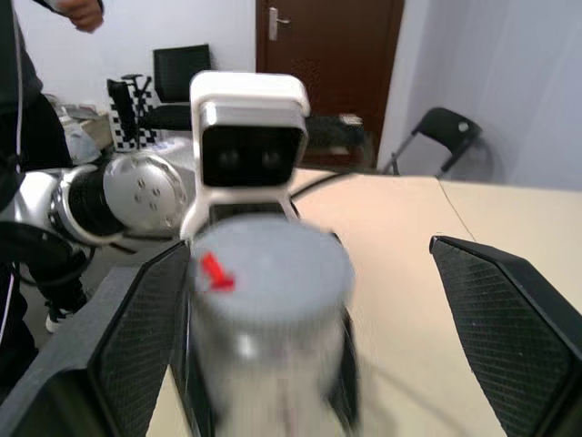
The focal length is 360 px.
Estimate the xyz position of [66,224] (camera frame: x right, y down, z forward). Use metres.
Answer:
(-0.172, 0.007, 0.277)

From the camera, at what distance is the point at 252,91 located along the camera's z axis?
0.142 meters

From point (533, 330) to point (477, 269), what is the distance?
19 millimetres

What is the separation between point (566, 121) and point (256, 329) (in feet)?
3.494

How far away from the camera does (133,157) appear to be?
0.252 meters

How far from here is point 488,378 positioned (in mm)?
76

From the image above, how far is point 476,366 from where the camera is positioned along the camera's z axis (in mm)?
81

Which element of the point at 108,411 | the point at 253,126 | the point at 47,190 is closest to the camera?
the point at 108,411

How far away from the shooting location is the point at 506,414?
7.0 cm

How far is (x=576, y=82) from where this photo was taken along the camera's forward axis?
0.833m

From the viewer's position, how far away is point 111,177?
0.255 metres

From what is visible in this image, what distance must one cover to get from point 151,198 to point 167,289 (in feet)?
0.614

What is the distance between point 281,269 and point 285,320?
0.66 inches

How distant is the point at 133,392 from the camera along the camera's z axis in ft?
0.212

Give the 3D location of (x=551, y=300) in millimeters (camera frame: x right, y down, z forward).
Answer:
(48, 16, 64)

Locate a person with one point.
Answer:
(27, 108)

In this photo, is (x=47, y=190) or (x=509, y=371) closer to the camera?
(x=509, y=371)

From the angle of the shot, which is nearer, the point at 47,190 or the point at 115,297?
the point at 115,297
